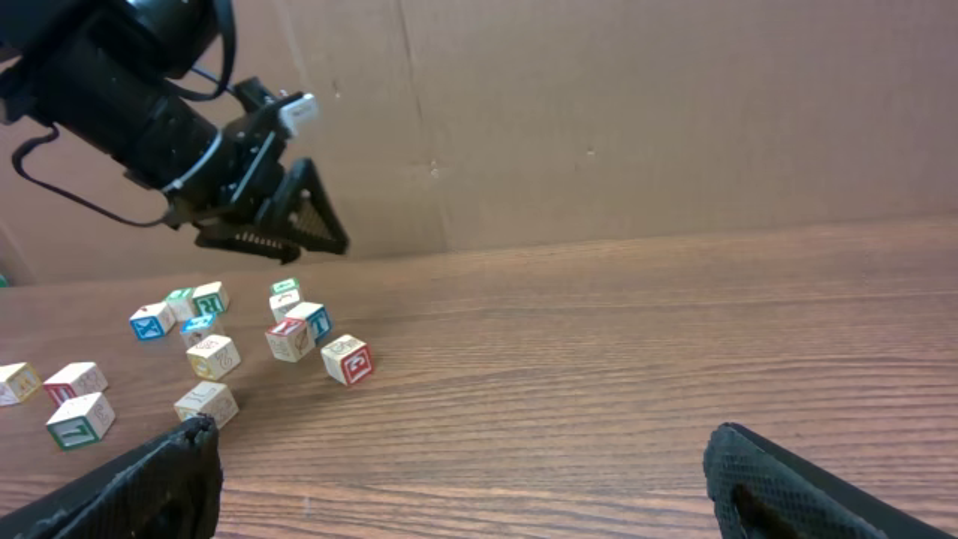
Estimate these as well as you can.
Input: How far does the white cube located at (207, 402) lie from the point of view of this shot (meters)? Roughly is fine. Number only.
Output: 0.38
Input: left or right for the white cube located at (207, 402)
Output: left
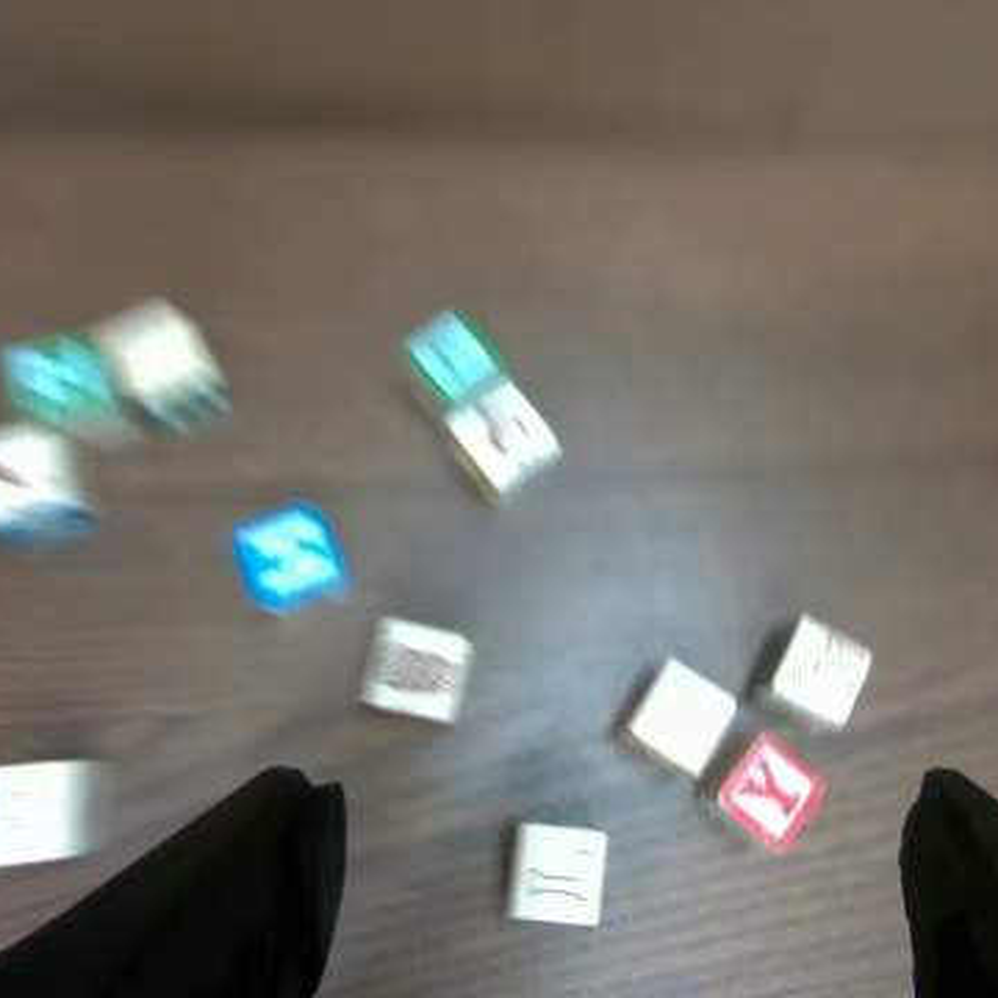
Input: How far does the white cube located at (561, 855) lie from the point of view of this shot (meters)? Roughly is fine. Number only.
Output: 0.31
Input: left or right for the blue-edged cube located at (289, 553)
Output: left
